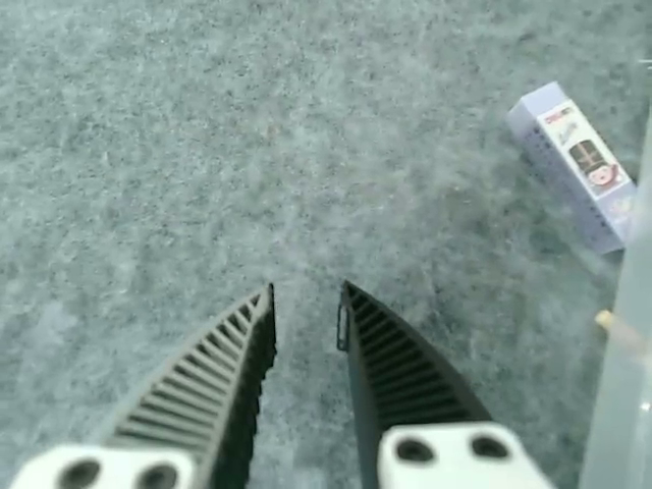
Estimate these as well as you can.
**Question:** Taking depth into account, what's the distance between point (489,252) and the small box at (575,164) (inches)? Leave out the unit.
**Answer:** 1.6

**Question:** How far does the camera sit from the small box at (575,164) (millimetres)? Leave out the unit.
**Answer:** 161

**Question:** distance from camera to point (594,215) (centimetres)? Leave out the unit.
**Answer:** 16.1

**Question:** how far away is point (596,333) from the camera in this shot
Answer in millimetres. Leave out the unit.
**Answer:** 160

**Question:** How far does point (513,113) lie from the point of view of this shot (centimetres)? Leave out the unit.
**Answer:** 17.4

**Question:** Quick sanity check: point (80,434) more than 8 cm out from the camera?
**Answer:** yes

